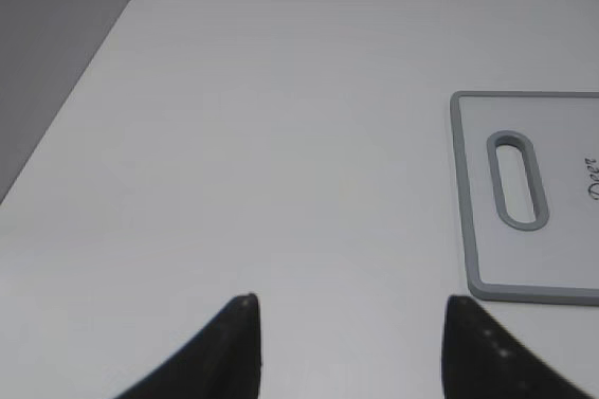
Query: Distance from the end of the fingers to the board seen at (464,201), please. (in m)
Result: about 0.325 meters
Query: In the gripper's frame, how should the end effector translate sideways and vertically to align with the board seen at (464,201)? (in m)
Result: 0.097 meters to the right, 0.082 meters down
